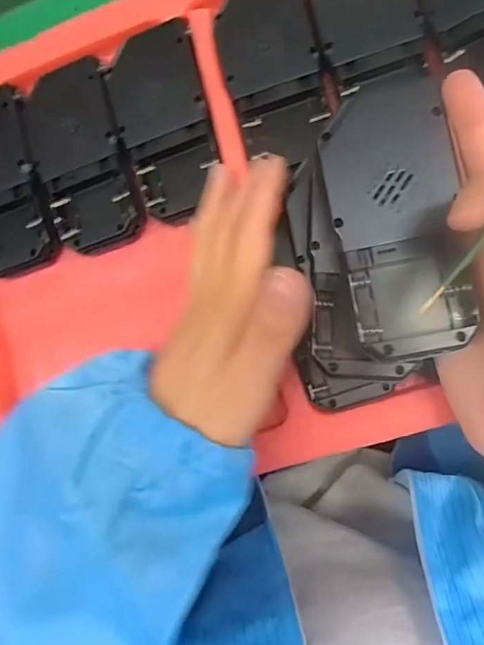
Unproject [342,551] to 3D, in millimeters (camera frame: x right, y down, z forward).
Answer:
(66, 150, 308)

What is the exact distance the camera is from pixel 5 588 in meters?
0.237

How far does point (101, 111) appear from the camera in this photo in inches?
11.31

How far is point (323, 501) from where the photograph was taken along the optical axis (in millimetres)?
381

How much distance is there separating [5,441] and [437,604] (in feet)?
0.776

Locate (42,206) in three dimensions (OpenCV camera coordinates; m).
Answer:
(-0.127, -0.075, 0.302)

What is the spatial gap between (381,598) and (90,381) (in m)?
0.202

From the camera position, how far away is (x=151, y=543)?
0.209m

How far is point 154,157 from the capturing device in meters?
0.286

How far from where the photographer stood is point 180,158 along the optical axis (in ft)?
0.933

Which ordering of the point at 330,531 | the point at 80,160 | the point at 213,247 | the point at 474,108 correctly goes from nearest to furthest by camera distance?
the point at 474,108 → the point at 213,247 → the point at 80,160 → the point at 330,531

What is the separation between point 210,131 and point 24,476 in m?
0.214

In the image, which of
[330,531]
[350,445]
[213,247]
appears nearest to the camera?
[213,247]

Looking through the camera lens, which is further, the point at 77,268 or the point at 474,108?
the point at 77,268

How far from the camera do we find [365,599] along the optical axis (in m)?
0.266

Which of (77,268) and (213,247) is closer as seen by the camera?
(213,247)

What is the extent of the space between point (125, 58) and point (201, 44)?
4.8 centimetres

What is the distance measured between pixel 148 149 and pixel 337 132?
0.439ft

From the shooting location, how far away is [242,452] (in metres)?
0.207

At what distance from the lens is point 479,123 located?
0.608 feet

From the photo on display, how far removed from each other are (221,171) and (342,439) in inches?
6.58

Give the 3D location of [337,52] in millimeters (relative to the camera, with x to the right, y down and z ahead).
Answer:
(55, -155, 256)

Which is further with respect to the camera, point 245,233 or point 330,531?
point 330,531
